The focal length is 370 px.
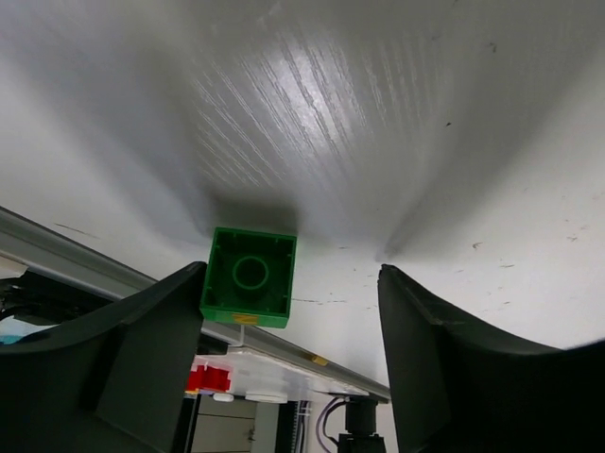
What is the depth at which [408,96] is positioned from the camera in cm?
7.8

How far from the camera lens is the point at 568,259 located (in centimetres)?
14.0

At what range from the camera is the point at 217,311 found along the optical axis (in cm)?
12.7

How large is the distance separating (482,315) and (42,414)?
0.704 feet

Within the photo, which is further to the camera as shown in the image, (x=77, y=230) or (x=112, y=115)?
(x=77, y=230)

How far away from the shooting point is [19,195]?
0.131 m

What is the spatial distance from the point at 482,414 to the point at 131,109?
95mm

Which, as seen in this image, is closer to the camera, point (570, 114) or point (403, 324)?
point (570, 114)

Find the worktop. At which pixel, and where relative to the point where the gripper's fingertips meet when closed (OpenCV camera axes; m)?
(378, 113), offset (0.023, -0.043, -0.066)

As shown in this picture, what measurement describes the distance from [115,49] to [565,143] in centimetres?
10.1

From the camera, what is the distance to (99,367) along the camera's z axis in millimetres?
72

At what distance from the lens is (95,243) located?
16.4 cm

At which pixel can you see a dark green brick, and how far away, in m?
(249, 276), 0.135 m

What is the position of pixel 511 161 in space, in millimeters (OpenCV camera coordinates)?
(53, -17, 93)

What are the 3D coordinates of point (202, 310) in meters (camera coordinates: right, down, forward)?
(-0.034, 0.028, 0.126)

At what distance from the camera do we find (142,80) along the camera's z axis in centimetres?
8.0

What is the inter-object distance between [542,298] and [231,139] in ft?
0.560

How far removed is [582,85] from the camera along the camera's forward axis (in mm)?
72

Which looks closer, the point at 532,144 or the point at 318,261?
the point at 532,144
